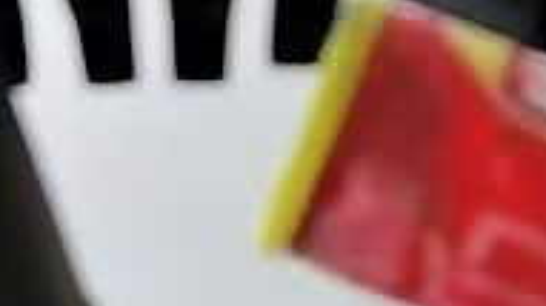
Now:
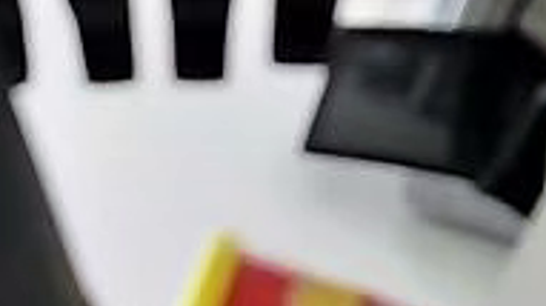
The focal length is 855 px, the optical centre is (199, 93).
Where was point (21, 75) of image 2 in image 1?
on the gripper
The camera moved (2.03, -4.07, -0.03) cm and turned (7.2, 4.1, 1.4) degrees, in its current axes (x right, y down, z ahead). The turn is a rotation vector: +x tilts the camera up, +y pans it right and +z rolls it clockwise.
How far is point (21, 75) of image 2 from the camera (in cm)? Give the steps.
In image 1: it moves with the camera, so can't triangulate
Estimated depth ≈ 12.7 cm
